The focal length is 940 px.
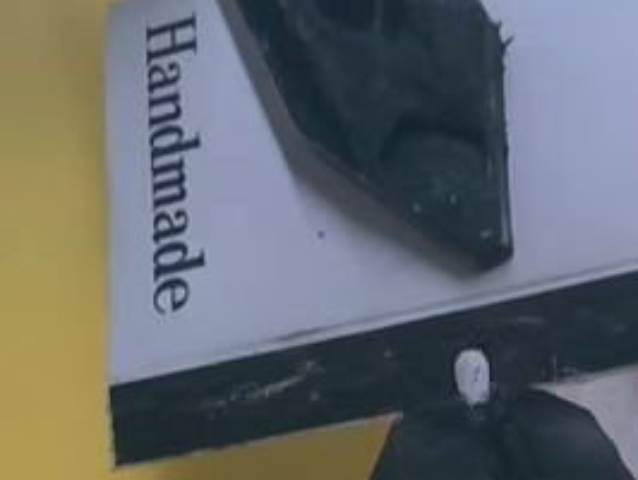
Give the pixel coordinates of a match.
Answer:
(468, 380)

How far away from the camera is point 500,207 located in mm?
109

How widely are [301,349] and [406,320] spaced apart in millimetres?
13

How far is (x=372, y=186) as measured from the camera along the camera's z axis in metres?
0.11

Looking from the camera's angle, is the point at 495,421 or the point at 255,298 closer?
the point at 495,421

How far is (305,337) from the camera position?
0.11 metres

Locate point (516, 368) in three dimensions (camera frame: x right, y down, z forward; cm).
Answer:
(2.2, 1.5, 10.5)

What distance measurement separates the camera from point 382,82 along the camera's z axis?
4.50 inches

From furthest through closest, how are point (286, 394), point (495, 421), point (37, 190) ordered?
point (37, 190), point (286, 394), point (495, 421)

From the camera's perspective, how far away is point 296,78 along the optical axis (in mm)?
118

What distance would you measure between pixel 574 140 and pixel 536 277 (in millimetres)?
17

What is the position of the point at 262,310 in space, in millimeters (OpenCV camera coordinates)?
(-7, 9, 117)

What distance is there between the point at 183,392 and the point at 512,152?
0.05 metres

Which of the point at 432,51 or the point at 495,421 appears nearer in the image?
the point at 495,421

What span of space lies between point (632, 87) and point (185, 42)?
0.06 metres

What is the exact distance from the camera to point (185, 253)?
0.12m

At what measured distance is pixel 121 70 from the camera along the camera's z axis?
13.9 centimetres

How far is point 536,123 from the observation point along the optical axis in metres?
0.11
